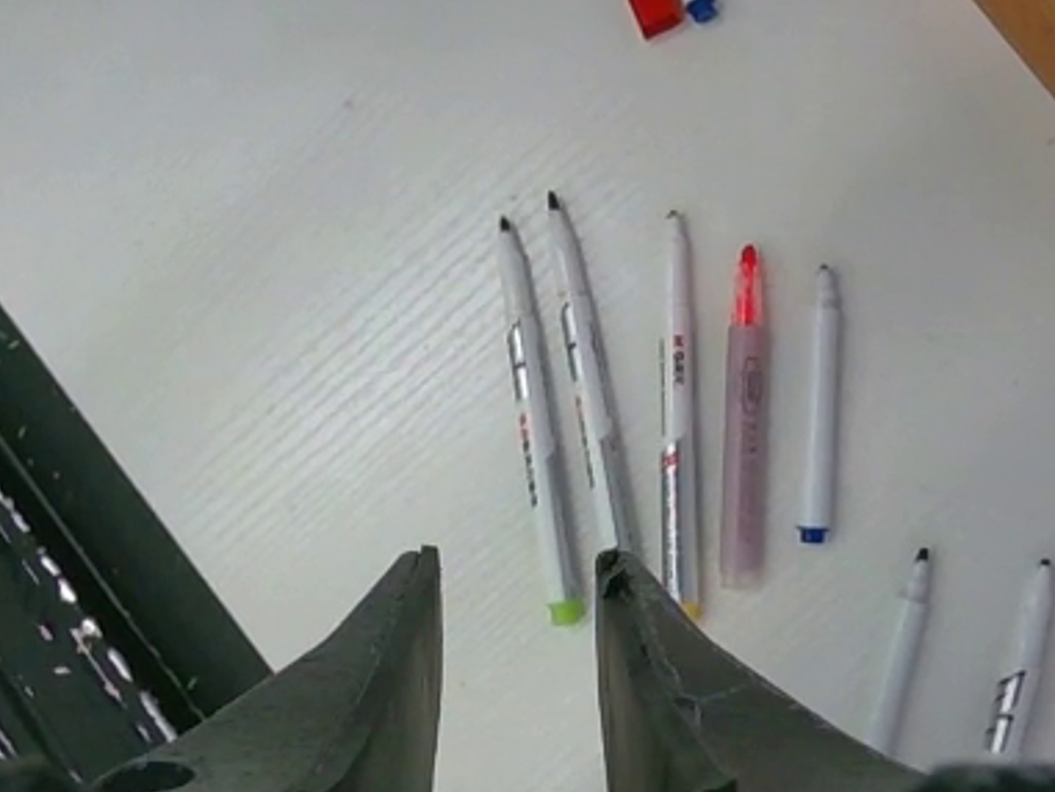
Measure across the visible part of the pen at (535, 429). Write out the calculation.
Real size ~ 13.2 cm
Edges: (502, 220), (567, 624)
Size in pixels = sqrt((567 - 502)**2 + (624 - 220)**2) = 409 px
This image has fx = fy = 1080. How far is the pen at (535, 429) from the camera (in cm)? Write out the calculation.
Distance from the camera = focal length * real size / size in pixels = 1080 * 13.2 / 409 = 34.9 cm
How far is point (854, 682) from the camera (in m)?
0.325
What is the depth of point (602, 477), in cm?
33.8
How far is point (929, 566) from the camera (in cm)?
32.0
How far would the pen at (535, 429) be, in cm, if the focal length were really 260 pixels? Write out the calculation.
Distance from the camera = focal length * real size / size in pixels = 260 * 13.2 / 409 = 8.4 cm
